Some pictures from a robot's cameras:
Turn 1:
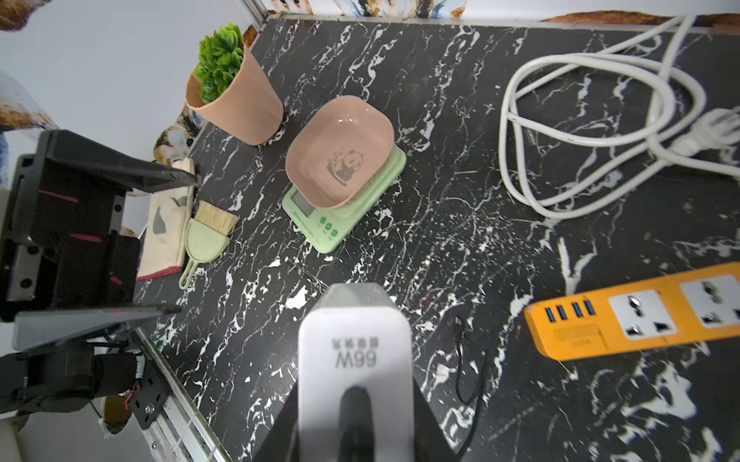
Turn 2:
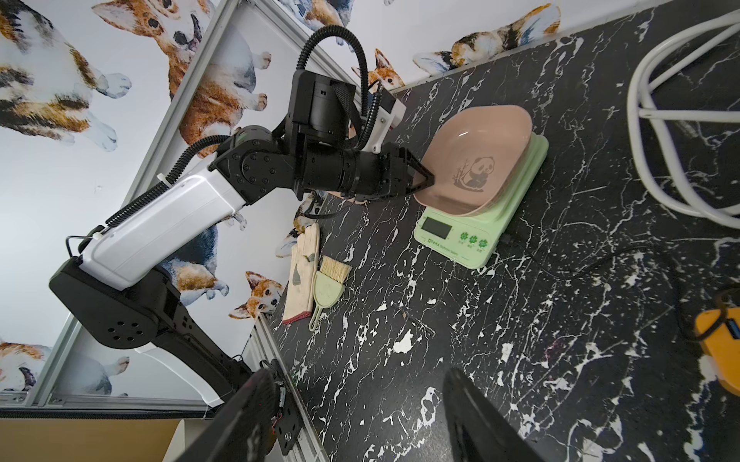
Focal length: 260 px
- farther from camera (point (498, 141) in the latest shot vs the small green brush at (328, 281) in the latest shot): the small green brush at (328, 281) in the latest shot
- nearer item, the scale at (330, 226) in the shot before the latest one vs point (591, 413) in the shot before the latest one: point (591, 413) in the shot before the latest one
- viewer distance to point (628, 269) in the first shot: 0.255 meters
